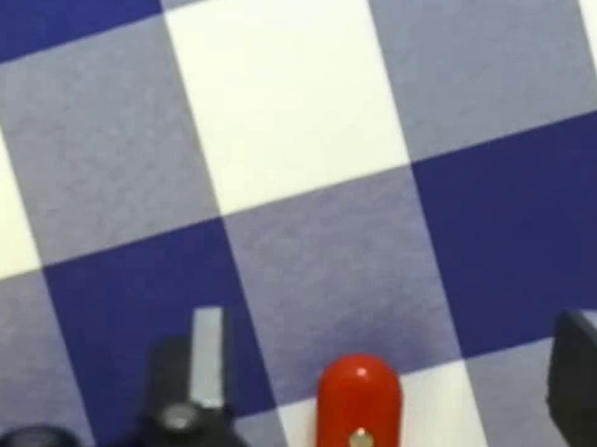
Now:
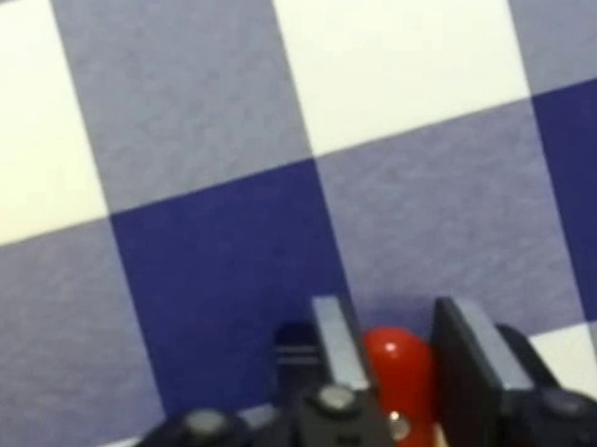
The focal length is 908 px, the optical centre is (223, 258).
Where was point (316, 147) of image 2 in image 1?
[223, 208]
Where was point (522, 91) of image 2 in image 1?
[402, 158]
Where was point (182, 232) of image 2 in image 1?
[106, 282]
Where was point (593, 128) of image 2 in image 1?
[466, 190]
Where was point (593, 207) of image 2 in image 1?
[466, 259]
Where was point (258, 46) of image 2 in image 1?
[170, 118]
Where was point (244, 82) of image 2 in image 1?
[159, 150]
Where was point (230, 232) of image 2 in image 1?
[149, 282]
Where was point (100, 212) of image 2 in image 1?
[34, 264]
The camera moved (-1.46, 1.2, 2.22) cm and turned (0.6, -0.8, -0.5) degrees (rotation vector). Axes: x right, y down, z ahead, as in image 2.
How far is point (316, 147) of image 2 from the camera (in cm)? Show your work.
In image 1: (223, 208)
Lens distortion: small
Corrected for the turn = (223, 208) rotated by (-0.6, 0.8, 0.5) degrees = (236, 218)
Shift in x = 236 - 316 = -80 px
Pixels from centre = 236 - 223 = 13 px
Depth = (focal length * move right - pixels from centre * move ahead) / shift = (908 * (-1.46) - 13 * 2.22) / (-80) = (-1325.68 - 28.86) / (-80) = -1354.54 / (-80) = 16.9 cm
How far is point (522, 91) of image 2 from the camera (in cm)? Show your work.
In image 1: (402, 158)
Lens distortion: small
Corrected for the turn = (402, 158) rotated by (-0.6, 0.8, 0.5) degrees = (416, 169)
Shift in x = 416 - 522 = -106 px
Pixels from centre = 416 - 223 = 193 px
Depth = (focal length * move right - pixels from centre * move ahead) / shift = (908 * (-1.46) - 193 * 2.22) / (-106) = (-1325.68 - 428.46) / (-106) = -1754.14 / (-106) = 16.5 cm
